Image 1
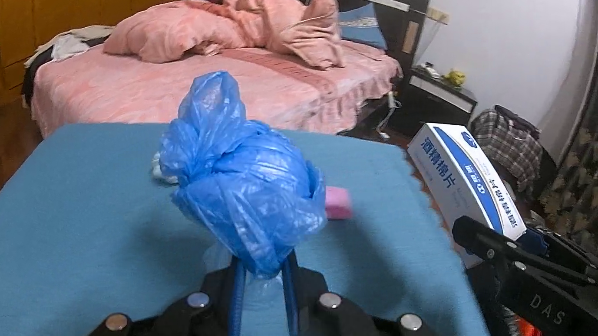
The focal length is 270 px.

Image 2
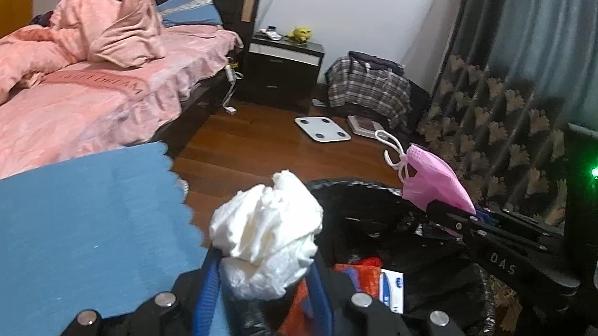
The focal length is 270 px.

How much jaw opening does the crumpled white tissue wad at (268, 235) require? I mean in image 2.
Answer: The crumpled white tissue wad at (268, 235): about 1.9 inches.
